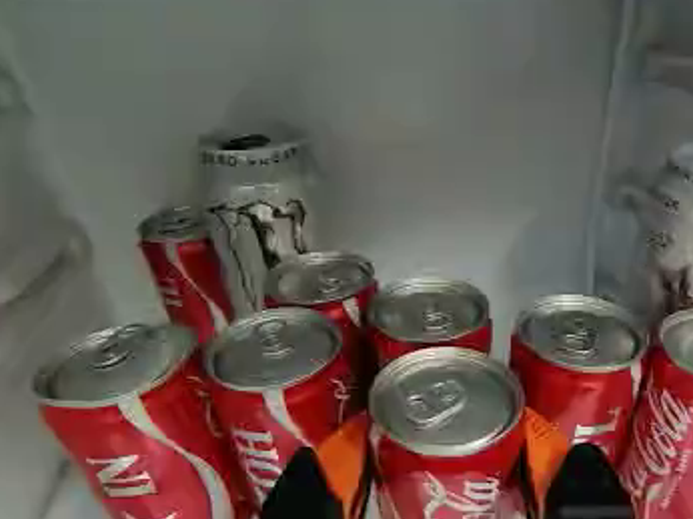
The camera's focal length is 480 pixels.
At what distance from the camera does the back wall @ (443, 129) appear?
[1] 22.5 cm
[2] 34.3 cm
[2] 34.3 cm
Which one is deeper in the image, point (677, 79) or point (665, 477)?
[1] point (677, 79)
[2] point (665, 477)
[1] point (677, 79)
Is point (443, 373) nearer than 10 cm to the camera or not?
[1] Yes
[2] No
[2] No
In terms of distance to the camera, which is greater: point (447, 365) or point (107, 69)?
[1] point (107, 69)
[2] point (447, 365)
[1] point (107, 69)
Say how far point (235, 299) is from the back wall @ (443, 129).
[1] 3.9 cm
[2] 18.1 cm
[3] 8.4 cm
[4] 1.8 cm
[2] 18.1 cm
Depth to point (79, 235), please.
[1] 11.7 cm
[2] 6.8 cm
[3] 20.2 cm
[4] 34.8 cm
[4] 34.8 cm
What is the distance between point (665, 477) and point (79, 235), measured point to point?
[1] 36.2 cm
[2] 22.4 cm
[1] 36.2 cm
